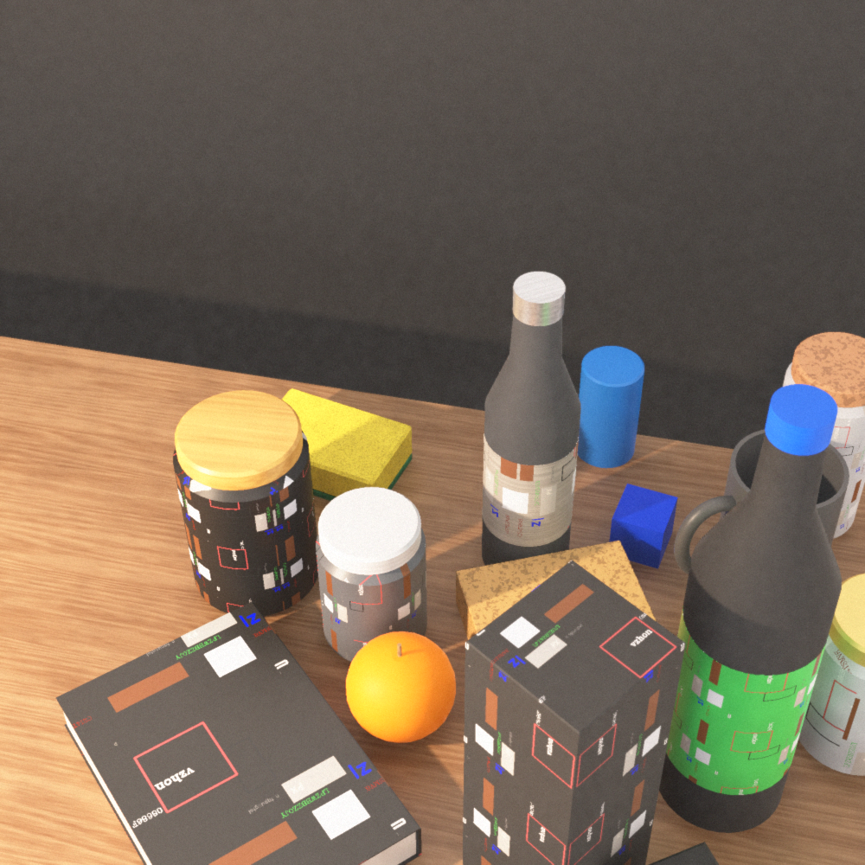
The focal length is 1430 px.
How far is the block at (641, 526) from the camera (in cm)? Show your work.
Physical size ≈ 5.0 cm
Edges: (631, 561), (652, 490)
Size in the image = √((652 − 631)² + (561 − 490)²) = 74 px
Depth = focal length × physical size ÷ size in the image = 1430 × 5.0 ÷ 74 = 96.6 cm
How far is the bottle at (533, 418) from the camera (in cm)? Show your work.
Physical size ≈ 5.9 cm
Edges: (484, 417), (579, 420)
Size in the image = √((579 − 484)² + (420 − 417)²) = 95 px
Depth = focal length × physical size ÷ size in the image = 1430 × 5.9 ÷ 95 = 88.8 cm
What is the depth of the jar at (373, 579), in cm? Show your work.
Physical size ≈ 9.1 cm
Edges: (365, 488), (379, 634)
Size in the image = √((379 − 365)² + (634 − 488)²) = 147 px
Depth = focal length × physical size ÷ size in the image = 1430 × 9.1 ÷ 147 = 88.5 cm
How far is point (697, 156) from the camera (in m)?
1.27
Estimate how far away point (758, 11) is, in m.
1.17
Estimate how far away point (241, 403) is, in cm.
90.3
